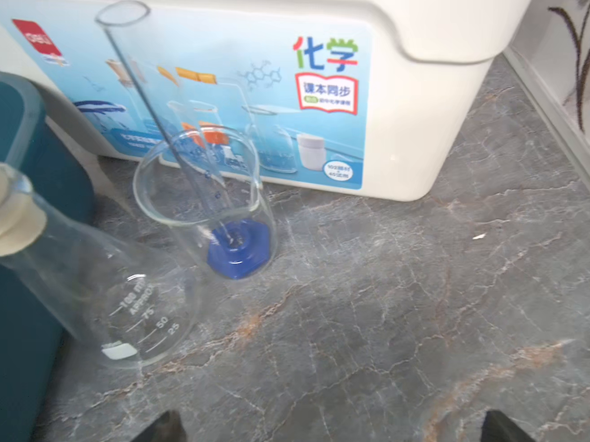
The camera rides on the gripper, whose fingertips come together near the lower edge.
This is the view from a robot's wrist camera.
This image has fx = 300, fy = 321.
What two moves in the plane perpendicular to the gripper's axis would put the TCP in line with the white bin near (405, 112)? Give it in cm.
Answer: 3.6 centimeters right and 8.0 centimeters up
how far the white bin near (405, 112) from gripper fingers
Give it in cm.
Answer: 13.5 centimeters
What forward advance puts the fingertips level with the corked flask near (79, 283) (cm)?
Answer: 4.1 centimeters
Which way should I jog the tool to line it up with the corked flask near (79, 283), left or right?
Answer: Left
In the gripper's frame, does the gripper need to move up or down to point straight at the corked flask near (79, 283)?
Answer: Up
